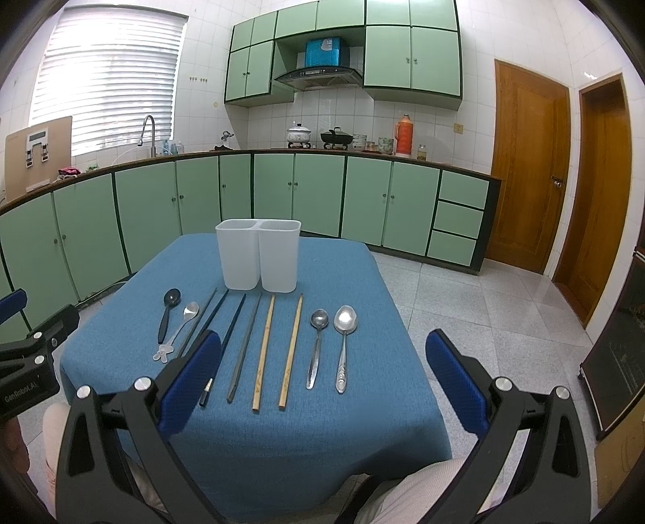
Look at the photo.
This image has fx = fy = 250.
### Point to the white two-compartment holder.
column 257, row 254

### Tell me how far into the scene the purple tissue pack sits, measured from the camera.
I don't see a purple tissue pack.

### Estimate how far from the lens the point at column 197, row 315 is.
370 mm or so.

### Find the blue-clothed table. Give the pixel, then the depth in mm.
column 306, row 436, 211 mm

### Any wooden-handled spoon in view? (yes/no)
no

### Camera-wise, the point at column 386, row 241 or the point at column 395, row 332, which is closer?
The point at column 395, row 332 is nearer the lens.

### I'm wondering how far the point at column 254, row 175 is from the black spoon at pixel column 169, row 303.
That's roughly 2073 mm.

